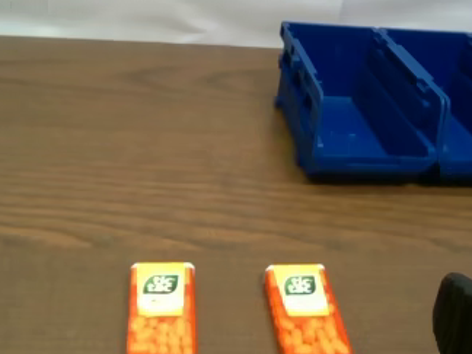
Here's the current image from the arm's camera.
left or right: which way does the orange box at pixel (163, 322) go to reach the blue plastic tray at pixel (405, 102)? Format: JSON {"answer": "right"}
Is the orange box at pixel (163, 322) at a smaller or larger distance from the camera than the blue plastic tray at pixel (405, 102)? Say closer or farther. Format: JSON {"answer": "closer"}
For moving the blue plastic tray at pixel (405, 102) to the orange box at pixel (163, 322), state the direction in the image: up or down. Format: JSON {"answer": "down"}
